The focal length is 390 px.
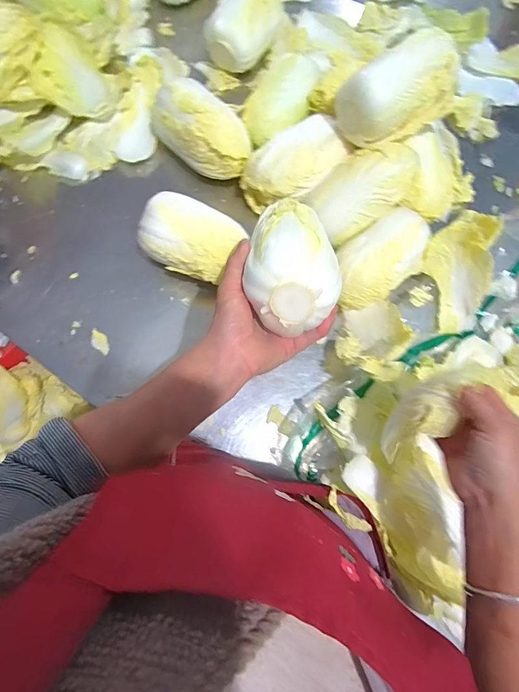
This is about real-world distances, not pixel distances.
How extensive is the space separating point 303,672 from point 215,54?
0.852 meters

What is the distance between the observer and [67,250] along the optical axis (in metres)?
0.617

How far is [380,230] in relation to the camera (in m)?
0.549

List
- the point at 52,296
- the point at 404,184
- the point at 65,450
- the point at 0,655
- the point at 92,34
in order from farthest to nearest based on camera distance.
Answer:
the point at 92,34 → the point at 52,296 → the point at 404,184 → the point at 65,450 → the point at 0,655

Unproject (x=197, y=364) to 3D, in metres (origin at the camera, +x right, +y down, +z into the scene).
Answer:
(-0.053, 0.016, 0.331)

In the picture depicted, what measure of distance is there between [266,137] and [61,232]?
36.1 centimetres

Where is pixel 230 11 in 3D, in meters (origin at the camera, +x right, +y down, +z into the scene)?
(-0.049, -0.571, 0.661)

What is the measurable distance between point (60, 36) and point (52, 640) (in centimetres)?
85.6

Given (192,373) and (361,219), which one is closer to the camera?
(192,373)

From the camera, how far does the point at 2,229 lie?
0.625 meters

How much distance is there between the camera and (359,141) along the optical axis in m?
0.565

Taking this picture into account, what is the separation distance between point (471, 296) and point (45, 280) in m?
0.657

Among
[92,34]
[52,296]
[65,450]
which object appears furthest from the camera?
[92,34]

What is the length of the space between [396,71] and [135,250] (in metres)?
0.441

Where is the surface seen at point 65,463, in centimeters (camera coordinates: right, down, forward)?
(-15.0, 9.0, 29.9)

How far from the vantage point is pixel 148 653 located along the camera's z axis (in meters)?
0.150

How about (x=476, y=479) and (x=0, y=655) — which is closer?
(x=0, y=655)

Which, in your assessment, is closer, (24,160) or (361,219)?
(361,219)

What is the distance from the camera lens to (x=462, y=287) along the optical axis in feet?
1.940

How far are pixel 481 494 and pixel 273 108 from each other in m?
0.587

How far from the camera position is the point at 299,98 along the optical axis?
0.623m

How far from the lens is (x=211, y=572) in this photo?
0.181 metres

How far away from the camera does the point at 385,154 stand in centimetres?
52.3
